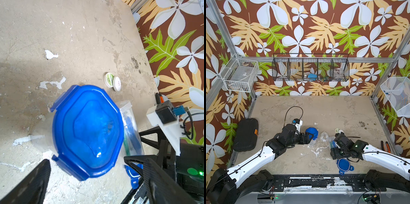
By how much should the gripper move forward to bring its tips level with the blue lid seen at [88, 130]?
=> 0.02 meters
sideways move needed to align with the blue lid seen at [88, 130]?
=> 0.01 meters to the left
